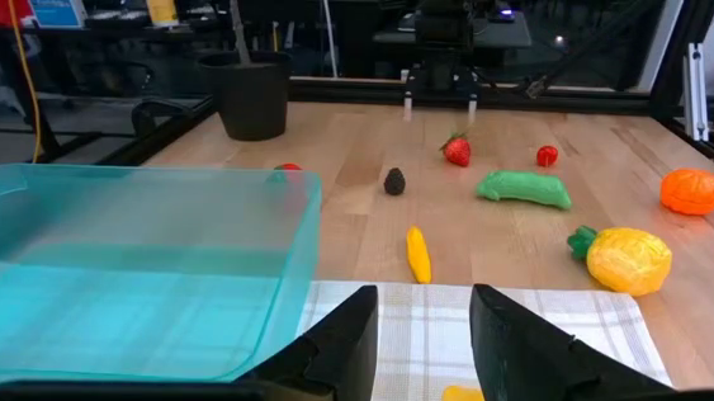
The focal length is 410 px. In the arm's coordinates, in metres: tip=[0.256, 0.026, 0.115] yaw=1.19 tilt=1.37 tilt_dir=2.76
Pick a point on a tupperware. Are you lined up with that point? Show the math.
Tupperware: at (131, 279)
Going straight down, the gripper lands: below the image
Gap right in the image ≈ -0.206 m
Gap up in the image ≈ 0.161 m
Image right, in the arm's axes = (cos(yaw), sin(yaw)) = (cos(1.19), sin(1.19)) = (0.372, 0.928)
Image up, in the arm's axes = (-sin(yaw), cos(yaw)) = (-0.928, 0.372)
Move = gap right * image right + gap up * image up = -0.206 * (0.372, 0.928) + 0.161 * (-0.928, 0.372) = (-0.226, -0.131) m
Goal = tip + move = (0.256, 0.026) + (-0.226, -0.131) = (0.030, -0.105) m
Distance to move = sqrt((-0.226)^2 + (-0.131)^2) = 0.261 m
Lined up (within 0.02 m)? 0.261 >= 0.02, so no
